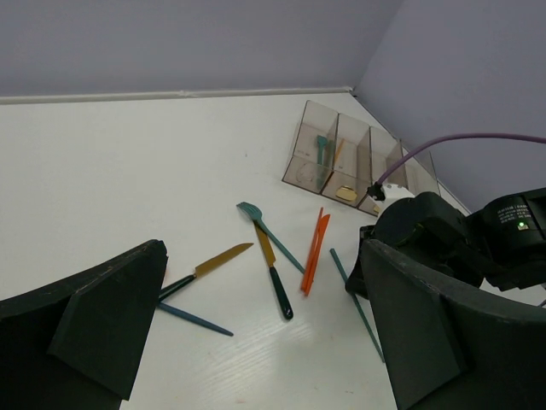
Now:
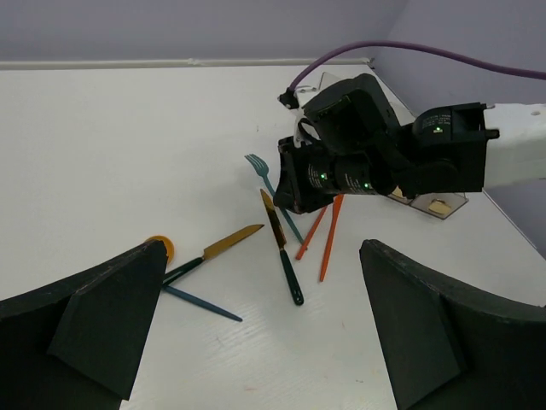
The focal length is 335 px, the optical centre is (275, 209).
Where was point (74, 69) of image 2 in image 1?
[72, 102]
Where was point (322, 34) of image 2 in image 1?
[305, 66]
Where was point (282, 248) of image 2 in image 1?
[272, 265]
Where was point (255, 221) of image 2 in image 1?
[245, 241]
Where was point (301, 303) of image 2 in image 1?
[291, 317]
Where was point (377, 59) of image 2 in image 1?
[358, 87]
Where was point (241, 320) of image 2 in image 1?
[232, 335]
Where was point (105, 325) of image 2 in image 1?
on the gripper
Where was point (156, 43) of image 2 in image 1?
[150, 77]
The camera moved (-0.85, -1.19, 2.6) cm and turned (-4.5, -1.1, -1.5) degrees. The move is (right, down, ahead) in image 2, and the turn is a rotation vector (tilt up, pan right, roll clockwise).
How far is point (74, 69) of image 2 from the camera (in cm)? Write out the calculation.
Match in image 1: (72, 102)
Lens distortion: small
Without the rotation = (72, 102) rotated by (4.5, 1.1, 1.5) degrees = (78, 68)
Parallax in x = 78 − 74 = 4 px, too small to triangulate
Estimated depth ≈ 57.3 cm
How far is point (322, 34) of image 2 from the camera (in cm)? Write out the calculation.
Match in image 1: (305, 66)
Lens distortion: small
Without the rotation = (305, 66) rotated by (4.5, 1.1, 1.5) degrees = (317, 34)
Parallax in x = 317 − 322 = -5 px, too small to triangulate
Estimated depth ≈ 81.0 cm
